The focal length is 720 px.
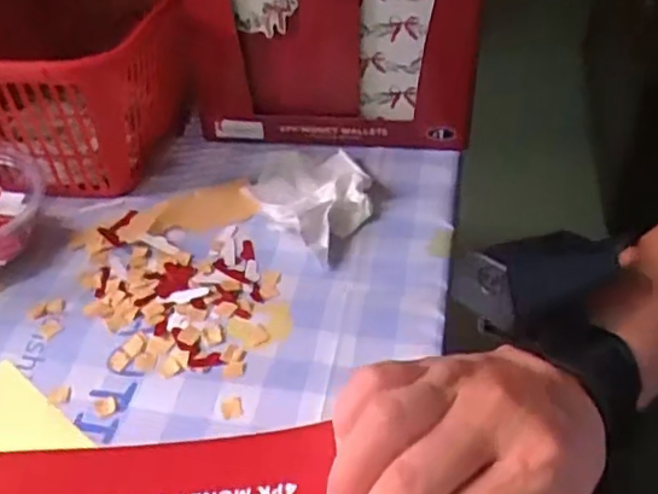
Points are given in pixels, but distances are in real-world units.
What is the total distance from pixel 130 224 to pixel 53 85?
0.324 feet

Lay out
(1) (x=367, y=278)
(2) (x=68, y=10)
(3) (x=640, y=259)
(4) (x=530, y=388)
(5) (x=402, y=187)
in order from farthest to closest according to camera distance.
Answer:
(2) (x=68, y=10) > (5) (x=402, y=187) > (1) (x=367, y=278) > (3) (x=640, y=259) > (4) (x=530, y=388)

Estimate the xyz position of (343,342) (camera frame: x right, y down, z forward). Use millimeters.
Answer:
(8, 50, 385)

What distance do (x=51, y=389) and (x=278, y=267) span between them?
0.14 meters

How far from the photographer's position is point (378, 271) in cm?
42.7

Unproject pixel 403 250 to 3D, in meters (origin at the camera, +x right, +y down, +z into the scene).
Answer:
(0.046, 0.002, 0.441)

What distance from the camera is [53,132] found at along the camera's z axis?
1.463ft

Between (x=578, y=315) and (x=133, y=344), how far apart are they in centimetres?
22.4

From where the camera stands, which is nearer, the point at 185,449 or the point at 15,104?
the point at 185,449

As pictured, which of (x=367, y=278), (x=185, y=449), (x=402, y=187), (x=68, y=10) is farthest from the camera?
(x=68, y=10)

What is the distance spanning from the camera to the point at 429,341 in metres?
0.39

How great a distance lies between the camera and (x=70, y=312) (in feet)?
1.33

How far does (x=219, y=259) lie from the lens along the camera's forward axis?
44.0cm

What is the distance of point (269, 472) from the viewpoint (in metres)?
0.30

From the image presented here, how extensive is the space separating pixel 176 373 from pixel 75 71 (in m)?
0.18

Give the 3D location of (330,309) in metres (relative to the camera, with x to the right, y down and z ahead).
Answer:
(0.001, 0.035, 0.403)

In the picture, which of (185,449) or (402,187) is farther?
(402,187)

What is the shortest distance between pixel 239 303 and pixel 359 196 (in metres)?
0.11

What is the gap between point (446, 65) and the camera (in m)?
0.50

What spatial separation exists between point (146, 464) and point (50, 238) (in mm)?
192

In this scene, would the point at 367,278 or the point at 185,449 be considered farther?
the point at 367,278

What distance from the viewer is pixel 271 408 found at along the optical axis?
355 mm

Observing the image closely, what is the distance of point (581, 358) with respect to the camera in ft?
1.02
